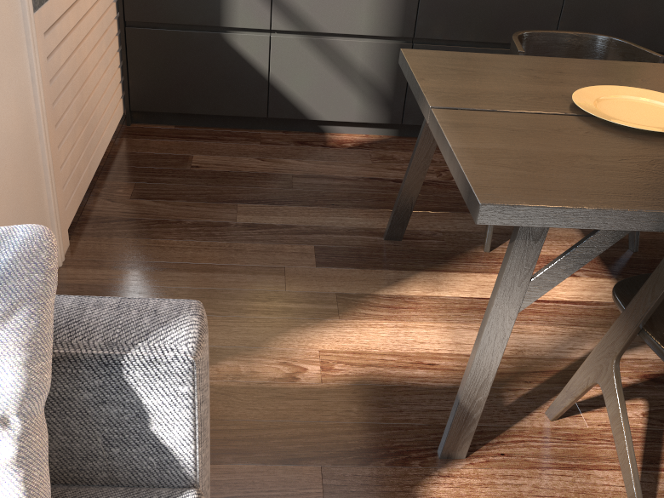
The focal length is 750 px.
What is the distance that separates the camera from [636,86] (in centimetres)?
224

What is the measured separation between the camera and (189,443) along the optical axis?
1.11 meters

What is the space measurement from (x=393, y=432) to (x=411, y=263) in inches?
33.6

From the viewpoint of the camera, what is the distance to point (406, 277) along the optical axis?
252 centimetres

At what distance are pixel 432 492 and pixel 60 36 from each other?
175 centimetres

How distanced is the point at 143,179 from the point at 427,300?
130 centimetres

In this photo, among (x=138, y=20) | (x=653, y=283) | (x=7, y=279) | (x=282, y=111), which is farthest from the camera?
(x=282, y=111)

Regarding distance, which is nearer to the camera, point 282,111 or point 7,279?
point 7,279

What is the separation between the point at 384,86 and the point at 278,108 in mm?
491

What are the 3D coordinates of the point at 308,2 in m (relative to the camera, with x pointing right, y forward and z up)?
(-0.10, 3.27, 1.05)

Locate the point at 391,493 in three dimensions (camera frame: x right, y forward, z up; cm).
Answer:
(13, 169, -56)

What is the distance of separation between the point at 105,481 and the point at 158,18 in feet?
8.36

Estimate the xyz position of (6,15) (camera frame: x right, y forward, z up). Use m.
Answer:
(-0.81, 1.89, 0.58)

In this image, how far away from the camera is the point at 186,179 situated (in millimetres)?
3042

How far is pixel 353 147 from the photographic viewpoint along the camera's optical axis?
347 centimetres

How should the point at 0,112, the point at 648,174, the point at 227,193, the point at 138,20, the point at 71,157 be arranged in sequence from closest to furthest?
1. the point at 648,174
2. the point at 0,112
3. the point at 71,157
4. the point at 227,193
5. the point at 138,20

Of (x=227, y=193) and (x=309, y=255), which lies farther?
(x=227, y=193)

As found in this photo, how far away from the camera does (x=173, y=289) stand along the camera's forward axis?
234 cm

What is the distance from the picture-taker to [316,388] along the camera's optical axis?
6.51ft

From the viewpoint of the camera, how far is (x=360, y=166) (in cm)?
329

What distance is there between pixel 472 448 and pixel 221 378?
67 centimetres

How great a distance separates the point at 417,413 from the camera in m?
1.93
